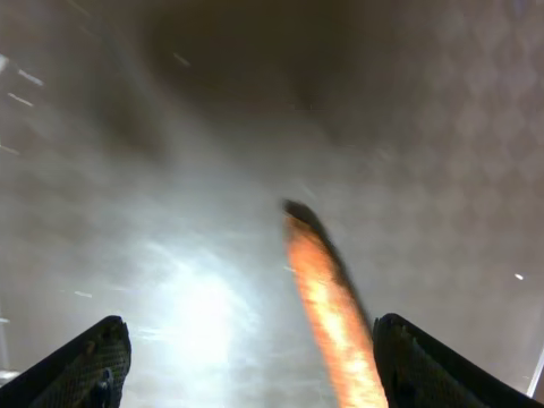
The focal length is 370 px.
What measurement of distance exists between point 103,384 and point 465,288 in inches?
6.58

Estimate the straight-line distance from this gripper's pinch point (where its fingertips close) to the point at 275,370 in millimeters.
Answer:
98

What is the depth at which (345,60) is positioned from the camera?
14.3 centimetres

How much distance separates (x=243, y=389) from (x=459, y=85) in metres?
0.168

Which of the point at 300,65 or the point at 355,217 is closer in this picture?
the point at 300,65

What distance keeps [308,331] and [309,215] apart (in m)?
0.058

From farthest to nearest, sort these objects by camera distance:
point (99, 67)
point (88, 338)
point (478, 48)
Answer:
point (478, 48), point (99, 67), point (88, 338)

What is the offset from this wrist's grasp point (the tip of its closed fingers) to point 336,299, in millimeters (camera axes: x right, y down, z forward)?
(33, 5, 56)

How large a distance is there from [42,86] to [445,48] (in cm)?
15.4

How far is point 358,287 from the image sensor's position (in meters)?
0.173

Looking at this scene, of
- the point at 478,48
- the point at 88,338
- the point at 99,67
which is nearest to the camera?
the point at 88,338

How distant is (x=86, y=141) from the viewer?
0.445 feet

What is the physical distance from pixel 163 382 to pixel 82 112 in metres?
0.127

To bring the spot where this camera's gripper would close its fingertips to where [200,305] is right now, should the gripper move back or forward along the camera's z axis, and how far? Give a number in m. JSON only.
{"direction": "forward", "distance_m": 0.068}

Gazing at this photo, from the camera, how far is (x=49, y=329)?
0.155 meters

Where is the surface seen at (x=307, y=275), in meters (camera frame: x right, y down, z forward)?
(0.014, 0.029, 0.148)

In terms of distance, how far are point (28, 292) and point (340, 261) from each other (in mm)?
135

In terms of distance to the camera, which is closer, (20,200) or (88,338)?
(88,338)

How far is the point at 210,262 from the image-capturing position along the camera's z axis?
6.22 inches

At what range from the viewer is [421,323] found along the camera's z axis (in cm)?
18.5

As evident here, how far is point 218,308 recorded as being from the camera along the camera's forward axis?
165 millimetres

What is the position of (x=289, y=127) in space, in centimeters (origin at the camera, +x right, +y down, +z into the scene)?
(0.7, -3.0, 14.7)

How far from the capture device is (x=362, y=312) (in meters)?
0.178

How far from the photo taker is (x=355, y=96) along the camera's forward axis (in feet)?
0.484

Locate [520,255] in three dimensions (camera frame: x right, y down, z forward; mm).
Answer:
(119, 25, 182)

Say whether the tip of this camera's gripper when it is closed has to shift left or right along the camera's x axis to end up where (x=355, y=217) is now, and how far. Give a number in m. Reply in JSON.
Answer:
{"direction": "right", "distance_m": 0.043}

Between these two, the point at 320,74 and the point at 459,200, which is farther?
the point at 459,200
